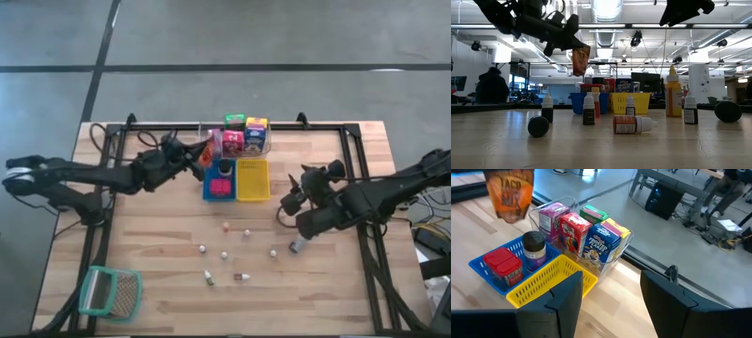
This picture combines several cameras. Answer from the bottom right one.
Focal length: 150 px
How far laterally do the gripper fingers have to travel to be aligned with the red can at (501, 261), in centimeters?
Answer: Maybe 20.3 centimeters to the left.
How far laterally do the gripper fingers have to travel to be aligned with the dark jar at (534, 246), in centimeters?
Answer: Maybe 14.5 centimeters to the left.
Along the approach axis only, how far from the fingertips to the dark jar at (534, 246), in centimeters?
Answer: Roughly 19.8 centimeters ahead of the tips.
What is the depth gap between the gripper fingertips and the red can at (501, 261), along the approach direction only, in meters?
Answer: 0.174 meters ahead.
